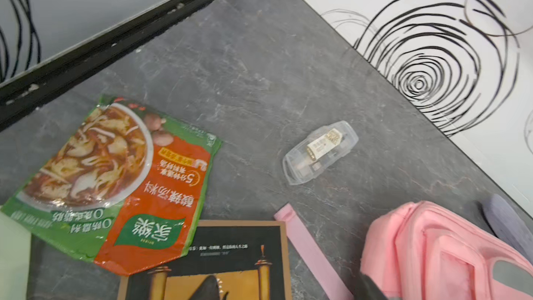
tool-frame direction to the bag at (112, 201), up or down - Down.
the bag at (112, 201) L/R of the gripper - Left.
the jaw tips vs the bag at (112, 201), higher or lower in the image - Lower.
